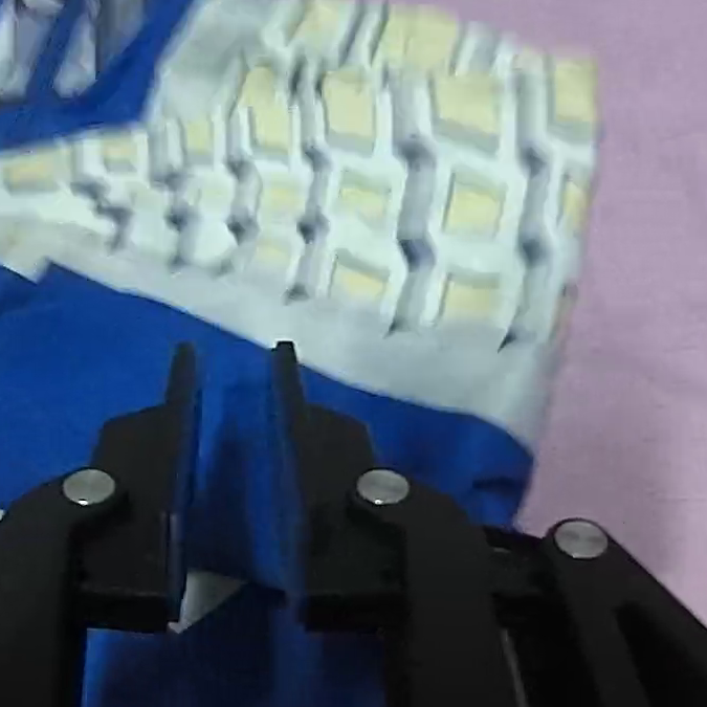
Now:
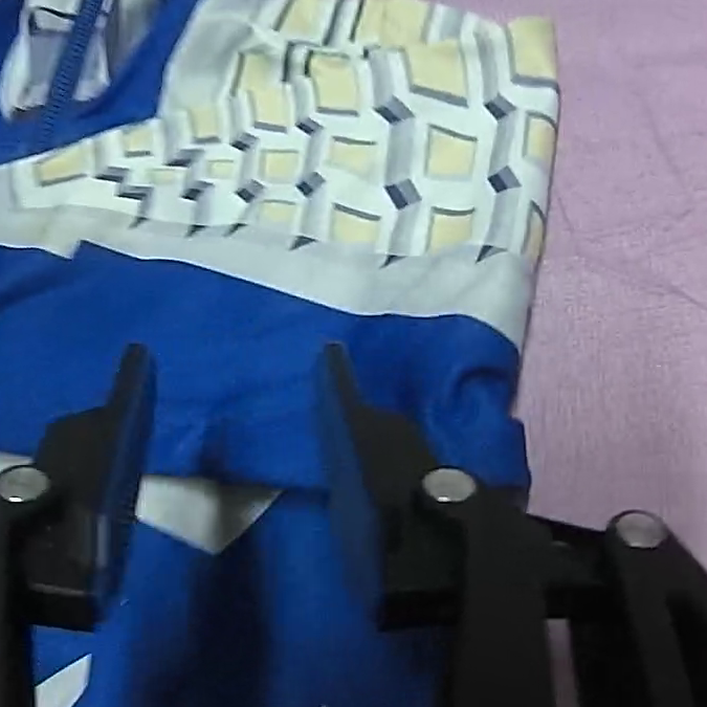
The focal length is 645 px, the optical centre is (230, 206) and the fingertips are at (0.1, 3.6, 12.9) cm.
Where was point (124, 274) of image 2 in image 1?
[93, 305]
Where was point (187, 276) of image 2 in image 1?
[163, 316]
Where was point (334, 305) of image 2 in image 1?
[329, 373]
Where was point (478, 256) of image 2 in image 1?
[500, 343]
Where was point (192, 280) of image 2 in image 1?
[168, 321]
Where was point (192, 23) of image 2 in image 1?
[193, 19]
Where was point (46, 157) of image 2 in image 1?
[19, 160]
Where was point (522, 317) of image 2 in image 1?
[540, 418]
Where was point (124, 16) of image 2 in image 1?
[118, 2]
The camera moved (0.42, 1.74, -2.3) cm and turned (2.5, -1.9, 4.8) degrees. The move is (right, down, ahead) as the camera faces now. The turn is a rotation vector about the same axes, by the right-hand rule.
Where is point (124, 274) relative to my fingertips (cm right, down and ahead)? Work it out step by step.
Match in image 1: (93, 305)
Lens distortion: small
With the camera's turn undone = (93, 305) rotated by (-2.5, 1.9, -4.8) degrees = (124, 344)
Disparity in y = 344 - 274 = 70 px
Pixels from centre = 344 - 206 = 138 px
Depth = (focal length * move down - pixels from centre * move ahead) / disparity = (645 * 1.74 - 138 * (-2.3)) / 70 = (1122.3 - (-317.4)) / 70 = 1439.7 / 70 = 20.6 cm
Right of the camera = (x - centre x) * depth / focal length = (124 - 230) * 20.6 / 645 = -3.4 cm
Down from the camera = (y - centre y) * depth / focal length = (274 - 206) * 20.6 / 645 = 2.2 cm
From the fingertips = (right, down, depth) - fingertips = (-3.4, 2.2, 20.6) - (0.1, 3.6, 12.9) = (-3.5, -1.4, 7.7) cm
If I closed now, would that point be between the fingertips? no
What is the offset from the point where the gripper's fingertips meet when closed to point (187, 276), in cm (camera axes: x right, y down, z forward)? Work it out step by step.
Match in image 1: (163, 316)
Lens distortion: small
With the camera's turn undone = (163, 316) rotated by (-2.5, 1.9, -4.8) degrees = (195, 349)
Disparity in y = 349 - 276 = 73 px
Pixels from centre = 349 - 206 = 143 px
Depth = (focal length * move down - pixels from centre * move ahead) / disparity = (645 * 1.74 - 143 * (-2.3)) / 73 = (1122.3 - (-328.9)) / 73 = 1451.2 / 73 = 19.9 cm
Right of the camera = (x - centre x) * depth / focal length = (187 - 230) * 19.9 / 645 = -1.3 cm
Down from the camera = (y - centre y) * depth / focal length = (276 - 206) * 19.9 / 645 = 2.2 cm
From the fingertips = (right, down, depth) - fingertips = (-1.3, 2.2, 19.9) - (0.1, 3.6, 12.9) = (-1.4, -1.4, 7.0) cm
If I closed now, would that point be between the fingertips? no
